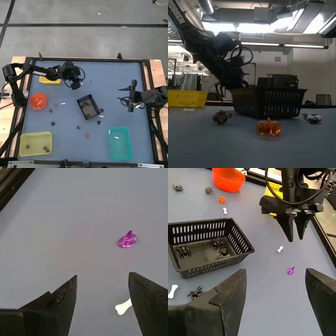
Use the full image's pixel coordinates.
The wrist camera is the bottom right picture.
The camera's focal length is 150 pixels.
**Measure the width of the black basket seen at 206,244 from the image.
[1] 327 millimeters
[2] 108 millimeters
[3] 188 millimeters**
2

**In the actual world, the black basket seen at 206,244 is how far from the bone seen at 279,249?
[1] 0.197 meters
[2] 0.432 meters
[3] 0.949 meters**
1

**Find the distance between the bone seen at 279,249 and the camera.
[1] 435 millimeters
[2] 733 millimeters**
1

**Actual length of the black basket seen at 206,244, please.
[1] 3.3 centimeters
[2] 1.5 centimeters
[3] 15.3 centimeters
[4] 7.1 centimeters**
3

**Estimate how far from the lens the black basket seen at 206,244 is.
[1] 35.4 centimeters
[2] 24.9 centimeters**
1

